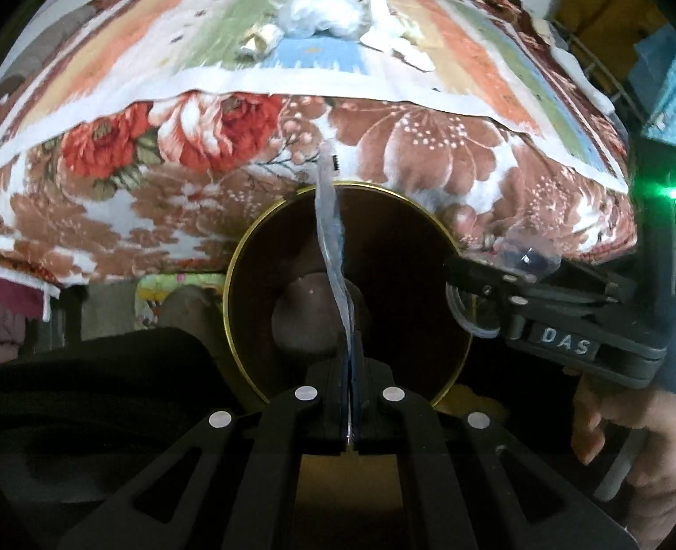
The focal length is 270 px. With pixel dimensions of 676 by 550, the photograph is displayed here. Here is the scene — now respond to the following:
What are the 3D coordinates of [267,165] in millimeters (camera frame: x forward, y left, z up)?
(236, 67, 103)

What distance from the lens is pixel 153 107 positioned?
180 millimetres

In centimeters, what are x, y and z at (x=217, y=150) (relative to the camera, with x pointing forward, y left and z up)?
(21.4, 11.2, 11.3)

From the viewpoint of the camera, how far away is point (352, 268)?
46.0 centimetres

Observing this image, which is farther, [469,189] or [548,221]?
[548,221]

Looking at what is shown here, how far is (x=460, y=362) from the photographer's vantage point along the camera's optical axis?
0.244 m

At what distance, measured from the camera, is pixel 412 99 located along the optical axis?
0.781 ft

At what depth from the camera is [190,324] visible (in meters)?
0.383

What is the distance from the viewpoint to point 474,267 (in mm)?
136

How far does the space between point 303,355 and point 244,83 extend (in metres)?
0.377

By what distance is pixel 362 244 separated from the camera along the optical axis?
1.240ft

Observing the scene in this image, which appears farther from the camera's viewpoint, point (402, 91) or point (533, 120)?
point (533, 120)

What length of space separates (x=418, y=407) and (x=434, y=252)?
25.5 centimetres

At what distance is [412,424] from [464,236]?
1.234 ft

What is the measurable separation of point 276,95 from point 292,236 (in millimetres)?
166

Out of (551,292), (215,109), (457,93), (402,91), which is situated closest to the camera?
(551,292)

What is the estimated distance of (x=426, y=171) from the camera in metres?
0.267

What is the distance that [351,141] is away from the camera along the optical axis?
0.764ft

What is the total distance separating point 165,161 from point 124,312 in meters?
0.589

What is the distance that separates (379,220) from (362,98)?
14.5 centimetres

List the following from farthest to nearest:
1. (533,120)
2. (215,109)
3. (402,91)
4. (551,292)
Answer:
(533,120) > (402,91) > (215,109) > (551,292)

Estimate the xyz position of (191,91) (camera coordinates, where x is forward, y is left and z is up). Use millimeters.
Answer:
(188, 142, 174)
